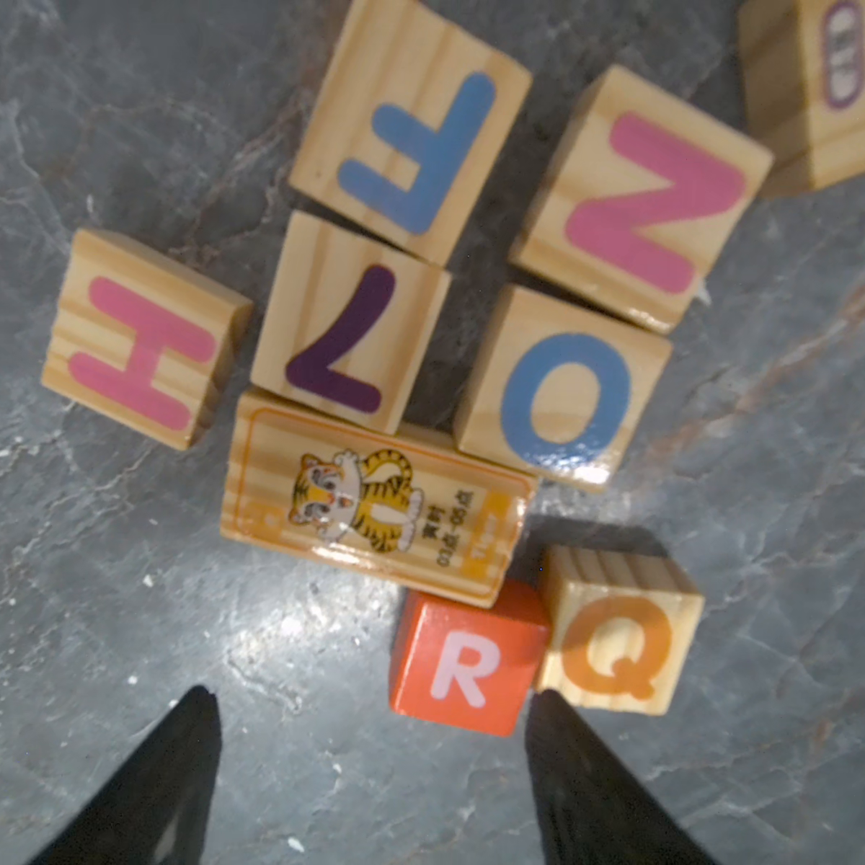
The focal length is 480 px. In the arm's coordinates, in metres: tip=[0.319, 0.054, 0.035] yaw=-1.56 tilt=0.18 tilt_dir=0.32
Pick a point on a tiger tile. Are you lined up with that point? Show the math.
Tiger tile: at (373, 501)
Spot straight below the gripper: (388, 634)
Gap right in the picture ≈ -0.004 m
Gap up in the picture ≈ 0.036 m
Picture right, in the arm's axes = (cos(yaw), sin(yaw)) = (cos(-1.56), sin(-1.56)) = (0.011, -1.000)
Picture up, in the arm's axes = (-sin(yaw), cos(yaw)) = (1.000, 0.011)
Move = gap right × picture right + gap up × picture up = -0.004 × (0.011, -1.000) + 0.036 × (1.000, 0.011) = (0.036, 0.004) m
Goal = tip + move = (0.319, 0.054) + (0.036, 0.004) = (0.355, 0.058) m
Distance to move = √(0.036² + 0.004²) = 0.036 m
Lined up (within 0.02 m)? 0.036 ≥ 0.02, so no
